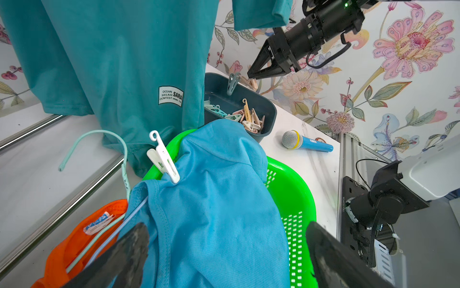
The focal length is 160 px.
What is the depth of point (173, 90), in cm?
29.4
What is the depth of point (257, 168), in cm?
28.0
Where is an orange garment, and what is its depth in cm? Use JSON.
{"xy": [67, 250], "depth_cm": 14.7}
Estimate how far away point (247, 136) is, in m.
0.293
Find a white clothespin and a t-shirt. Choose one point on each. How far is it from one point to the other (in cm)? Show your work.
White clothespin: pixel (158, 155), depth: about 21.8 cm
T-shirt: pixel (211, 218), depth: about 21.8 cm
Difference in the image plane: about 10.7 cm
Depth difference = 21.8 - 21.8 = 0.0 cm
Straight-line distance = sqrt(difference in the image plane^2 + depth difference^2) = sqrt(10.7^2 + 0.0^2) = 10.7 cm
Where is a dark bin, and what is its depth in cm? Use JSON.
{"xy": [216, 82], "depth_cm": 50.2}
